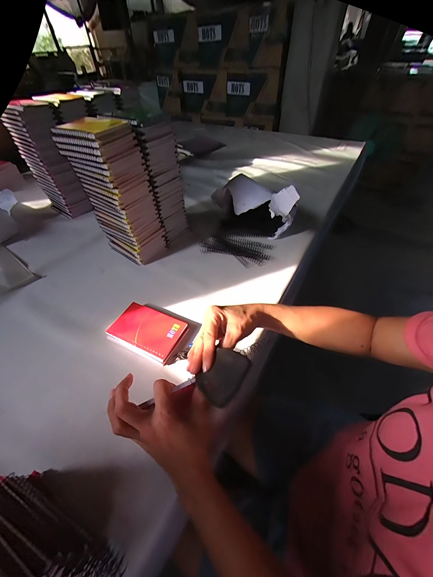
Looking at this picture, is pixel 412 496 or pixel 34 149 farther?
pixel 34 149

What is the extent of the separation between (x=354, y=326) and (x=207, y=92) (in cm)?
218.2

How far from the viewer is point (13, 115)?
0.555m

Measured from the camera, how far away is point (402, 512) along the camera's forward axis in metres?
0.200

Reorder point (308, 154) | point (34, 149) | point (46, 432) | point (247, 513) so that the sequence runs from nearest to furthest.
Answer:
1. point (46, 432)
2. point (247, 513)
3. point (34, 149)
4. point (308, 154)

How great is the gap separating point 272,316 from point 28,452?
394 millimetres

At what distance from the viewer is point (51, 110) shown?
0.592m

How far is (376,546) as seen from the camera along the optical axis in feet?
0.627

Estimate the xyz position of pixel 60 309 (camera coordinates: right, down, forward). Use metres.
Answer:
(-0.327, 0.045, 0.474)

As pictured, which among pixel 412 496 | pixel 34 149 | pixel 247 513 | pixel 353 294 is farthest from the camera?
pixel 353 294

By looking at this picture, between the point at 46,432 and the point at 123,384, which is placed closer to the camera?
the point at 123,384

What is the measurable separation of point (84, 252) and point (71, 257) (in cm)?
3.3

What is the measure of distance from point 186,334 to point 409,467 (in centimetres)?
33.0

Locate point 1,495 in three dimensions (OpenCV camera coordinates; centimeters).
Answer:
(-22.7, 21.9, 23.8)

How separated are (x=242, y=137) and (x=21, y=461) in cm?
153.8

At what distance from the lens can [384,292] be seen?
138.7 cm

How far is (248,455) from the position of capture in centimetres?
44.5

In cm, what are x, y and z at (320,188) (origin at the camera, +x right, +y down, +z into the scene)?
(45.8, -43.8, 98.8)

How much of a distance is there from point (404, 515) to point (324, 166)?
108.4cm

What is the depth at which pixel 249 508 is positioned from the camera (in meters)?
0.397

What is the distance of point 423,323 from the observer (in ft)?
0.887

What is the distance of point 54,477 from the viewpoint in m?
0.289
